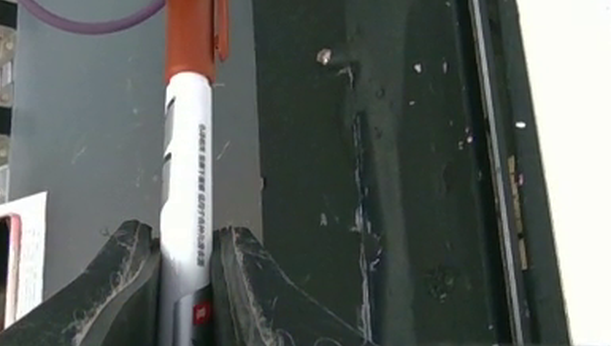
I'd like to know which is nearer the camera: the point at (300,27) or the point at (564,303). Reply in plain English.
The point at (564,303), it seems.

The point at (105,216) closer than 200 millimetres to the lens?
no

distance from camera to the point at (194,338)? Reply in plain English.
113 millimetres or so.

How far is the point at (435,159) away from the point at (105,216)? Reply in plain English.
Around 291 millimetres.

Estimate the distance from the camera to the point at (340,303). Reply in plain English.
349 millimetres from the camera.

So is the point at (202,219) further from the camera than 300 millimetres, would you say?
no

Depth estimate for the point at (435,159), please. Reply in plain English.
I'd estimate 326 millimetres.

